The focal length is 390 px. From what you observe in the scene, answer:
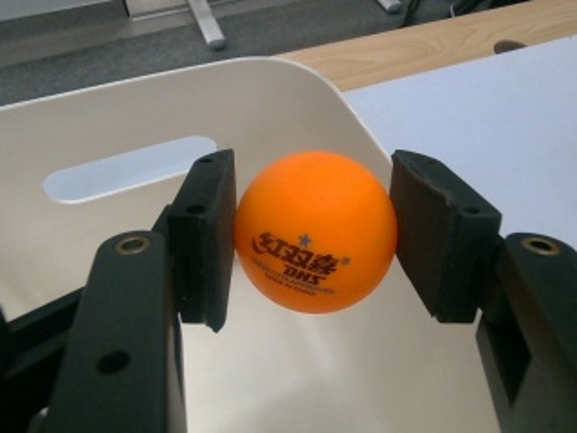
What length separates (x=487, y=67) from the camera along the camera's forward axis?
0.417 meters

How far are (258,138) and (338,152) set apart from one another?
0.158 feet

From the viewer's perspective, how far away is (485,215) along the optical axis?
0.265 ft

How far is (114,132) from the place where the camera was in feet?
0.566

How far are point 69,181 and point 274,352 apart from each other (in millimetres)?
202

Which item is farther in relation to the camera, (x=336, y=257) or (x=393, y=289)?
(x=393, y=289)

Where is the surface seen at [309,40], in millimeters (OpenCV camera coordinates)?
(83, -702, 1552)

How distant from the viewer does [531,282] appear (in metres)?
0.066

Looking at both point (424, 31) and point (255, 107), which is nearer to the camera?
point (255, 107)

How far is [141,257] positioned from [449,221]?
63 mm

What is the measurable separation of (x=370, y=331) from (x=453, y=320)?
4.74 inches

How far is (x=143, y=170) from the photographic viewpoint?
311mm

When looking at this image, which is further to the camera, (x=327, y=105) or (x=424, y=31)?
(x=424, y=31)

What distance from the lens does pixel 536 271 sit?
6.9 centimetres

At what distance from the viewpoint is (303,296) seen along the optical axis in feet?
0.344

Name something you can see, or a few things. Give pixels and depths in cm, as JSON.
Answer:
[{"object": "orange ball", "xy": [316, 233], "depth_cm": 9.8}, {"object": "white bin", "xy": [15, 136], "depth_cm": 15.5}]

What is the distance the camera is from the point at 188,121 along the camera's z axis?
7.15 inches

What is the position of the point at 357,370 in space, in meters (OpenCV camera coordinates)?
(0.043, 0.095, 0.241)
